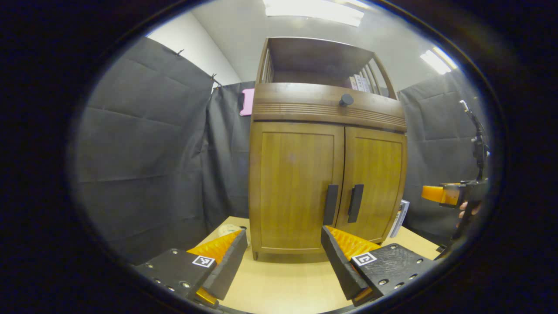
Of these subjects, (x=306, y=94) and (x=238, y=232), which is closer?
(x=238, y=232)

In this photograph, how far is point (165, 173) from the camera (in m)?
0.715

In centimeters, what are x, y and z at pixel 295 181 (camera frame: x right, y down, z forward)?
(5.1, 7.7, 41.3)

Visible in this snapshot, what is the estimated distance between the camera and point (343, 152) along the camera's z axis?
404 millimetres

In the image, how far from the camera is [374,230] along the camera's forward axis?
0.405 meters

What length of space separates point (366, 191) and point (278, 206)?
0.307 m

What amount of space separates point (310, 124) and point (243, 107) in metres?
1.112

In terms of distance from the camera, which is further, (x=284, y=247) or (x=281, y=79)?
(x=281, y=79)

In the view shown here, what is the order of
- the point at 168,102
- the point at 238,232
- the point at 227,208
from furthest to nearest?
the point at 227,208 → the point at 168,102 → the point at 238,232

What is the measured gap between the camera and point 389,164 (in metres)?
0.394

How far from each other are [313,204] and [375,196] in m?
0.243

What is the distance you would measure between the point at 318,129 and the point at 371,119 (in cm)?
21.0

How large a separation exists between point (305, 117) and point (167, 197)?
100.7cm

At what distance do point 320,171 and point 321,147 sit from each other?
84 millimetres

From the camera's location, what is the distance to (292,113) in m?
0.408

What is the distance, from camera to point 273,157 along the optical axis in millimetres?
414

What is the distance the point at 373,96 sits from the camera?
0.390 metres

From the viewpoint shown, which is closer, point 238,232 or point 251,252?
point 238,232

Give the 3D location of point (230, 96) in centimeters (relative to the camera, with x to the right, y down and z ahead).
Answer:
(-51.7, -75.7, 129.9)

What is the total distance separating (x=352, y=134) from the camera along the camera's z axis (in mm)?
396

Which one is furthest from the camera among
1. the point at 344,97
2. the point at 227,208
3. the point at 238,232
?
the point at 227,208

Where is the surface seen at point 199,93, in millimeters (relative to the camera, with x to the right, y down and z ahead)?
(-743, -699, 1031)

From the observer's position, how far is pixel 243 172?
3.853 feet
